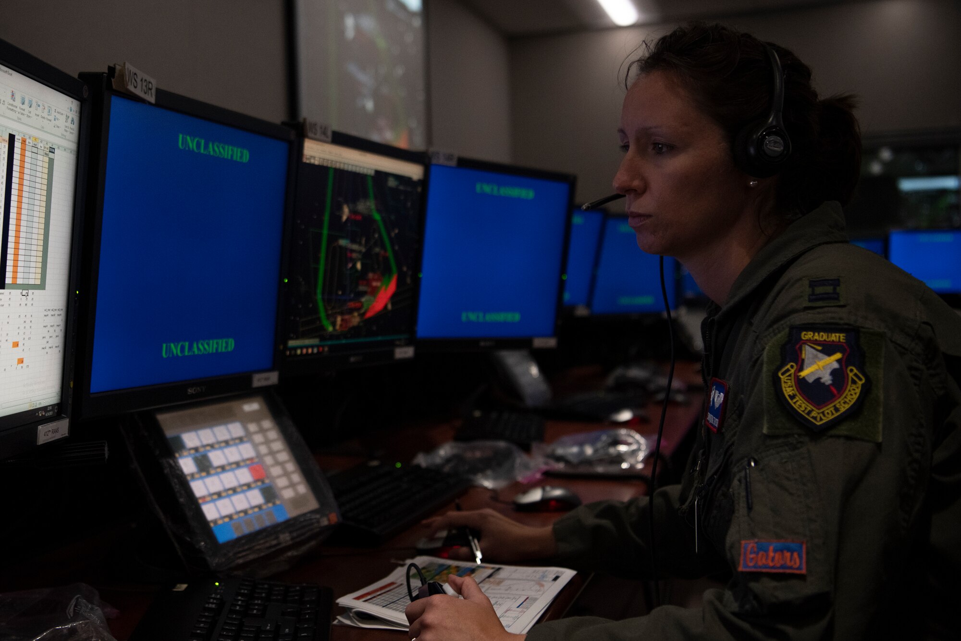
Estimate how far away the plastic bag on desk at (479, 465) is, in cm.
154.0
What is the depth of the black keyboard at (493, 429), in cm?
175.4
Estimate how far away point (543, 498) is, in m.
1.258
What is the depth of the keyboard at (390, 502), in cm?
123.8
